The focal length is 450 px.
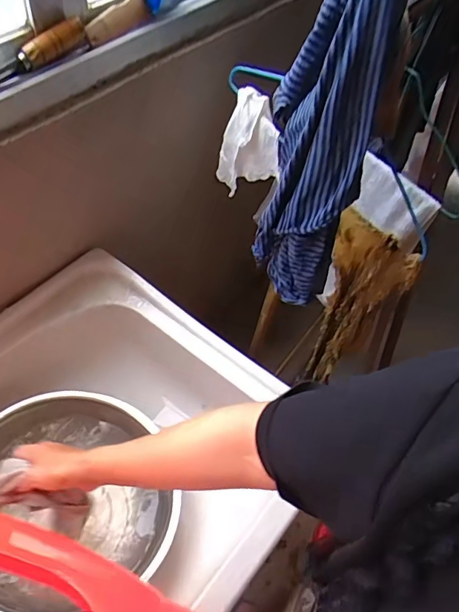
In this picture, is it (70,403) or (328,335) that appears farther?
(328,335)

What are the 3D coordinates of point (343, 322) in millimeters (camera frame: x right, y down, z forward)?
(206, 35, 855)

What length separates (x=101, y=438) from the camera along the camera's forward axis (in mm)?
786

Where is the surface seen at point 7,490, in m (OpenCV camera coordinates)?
(-0.286, 0.239, 0.531)

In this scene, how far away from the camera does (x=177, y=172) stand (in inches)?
39.31

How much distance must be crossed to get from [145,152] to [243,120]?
265 mm

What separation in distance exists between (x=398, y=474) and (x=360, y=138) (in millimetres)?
382

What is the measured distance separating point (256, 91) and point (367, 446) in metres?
0.607

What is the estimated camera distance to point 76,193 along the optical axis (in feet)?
3.529

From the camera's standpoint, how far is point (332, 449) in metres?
0.371

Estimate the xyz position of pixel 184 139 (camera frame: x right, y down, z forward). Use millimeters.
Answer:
(-93, -322, 904)

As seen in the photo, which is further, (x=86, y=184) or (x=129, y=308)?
(x=86, y=184)

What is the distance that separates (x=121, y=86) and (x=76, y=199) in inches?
16.00

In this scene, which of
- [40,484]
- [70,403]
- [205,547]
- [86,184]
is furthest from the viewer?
[86,184]

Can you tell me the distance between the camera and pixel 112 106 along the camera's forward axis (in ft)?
2.719

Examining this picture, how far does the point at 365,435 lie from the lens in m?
0.369

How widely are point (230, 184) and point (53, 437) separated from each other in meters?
0.567

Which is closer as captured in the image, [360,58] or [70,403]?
[360,58]

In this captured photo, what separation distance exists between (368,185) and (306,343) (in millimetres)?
793

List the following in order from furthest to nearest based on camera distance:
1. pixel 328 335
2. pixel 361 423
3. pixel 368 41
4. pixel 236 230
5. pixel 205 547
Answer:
pixel 236 230
pixel 328 335
pixel 205 547
pixel 368 41
pixel 361 423

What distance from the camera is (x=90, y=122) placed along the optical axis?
88.5 cm

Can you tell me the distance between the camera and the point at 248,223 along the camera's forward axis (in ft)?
3.707

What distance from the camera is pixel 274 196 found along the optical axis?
57.4cm
